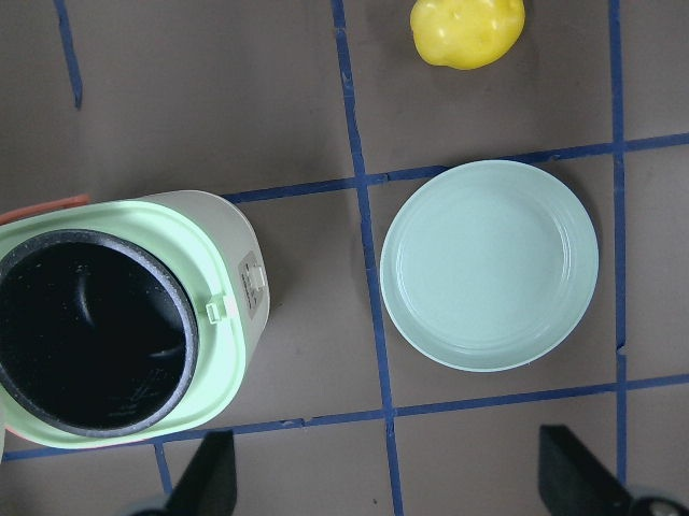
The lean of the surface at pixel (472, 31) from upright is 79 degrees.
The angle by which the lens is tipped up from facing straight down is 13 degrees.
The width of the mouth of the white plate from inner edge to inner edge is 187 mm.
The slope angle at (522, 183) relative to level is 19 degrees.
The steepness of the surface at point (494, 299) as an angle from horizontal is 1 degree.
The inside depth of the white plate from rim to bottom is 13 mm.
